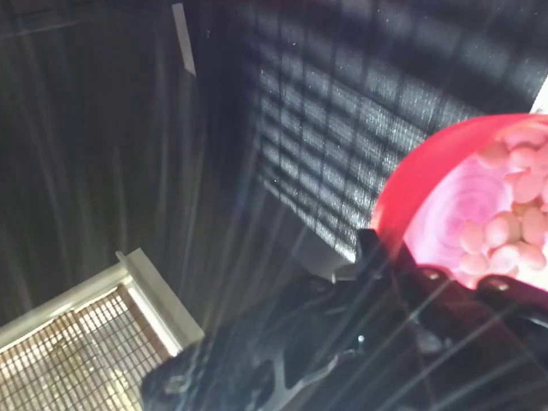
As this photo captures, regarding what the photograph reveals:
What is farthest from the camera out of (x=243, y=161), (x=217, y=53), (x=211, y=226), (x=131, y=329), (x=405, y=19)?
(x=131, y=329)

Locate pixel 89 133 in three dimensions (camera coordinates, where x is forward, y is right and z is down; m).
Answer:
(1.353, -0.569, -0.224)

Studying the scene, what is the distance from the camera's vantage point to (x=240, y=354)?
0.094 metres

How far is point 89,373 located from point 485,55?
1.524 metres

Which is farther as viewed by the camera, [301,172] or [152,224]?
[152,224]

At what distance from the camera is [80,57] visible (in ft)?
3.991

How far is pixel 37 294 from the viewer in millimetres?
1638

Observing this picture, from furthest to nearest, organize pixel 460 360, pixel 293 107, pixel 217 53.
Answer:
pixel 217 53 > pixel 293 107 > pixel 460 360

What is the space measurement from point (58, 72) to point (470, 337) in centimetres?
134.8

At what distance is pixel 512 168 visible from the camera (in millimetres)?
172

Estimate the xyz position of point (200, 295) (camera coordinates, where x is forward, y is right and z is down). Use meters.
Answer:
(1.548, -0.266, 0.330)

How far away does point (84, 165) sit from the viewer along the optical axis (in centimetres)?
141.3

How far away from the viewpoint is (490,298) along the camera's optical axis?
11.1 cm

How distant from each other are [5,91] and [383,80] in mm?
1125

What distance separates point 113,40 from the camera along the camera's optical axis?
1208 millimetres

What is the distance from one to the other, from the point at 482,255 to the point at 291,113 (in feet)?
1.633

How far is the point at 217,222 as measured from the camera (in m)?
1.252

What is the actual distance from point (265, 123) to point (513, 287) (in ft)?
2.098

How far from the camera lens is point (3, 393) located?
1.424 meters

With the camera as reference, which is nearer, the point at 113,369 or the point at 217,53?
the point at 217,53

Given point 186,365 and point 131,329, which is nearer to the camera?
point 186,365

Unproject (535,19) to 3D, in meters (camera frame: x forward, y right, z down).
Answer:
(0.304, 0.198, -0.141)

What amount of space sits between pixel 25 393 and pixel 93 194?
26.48 inches
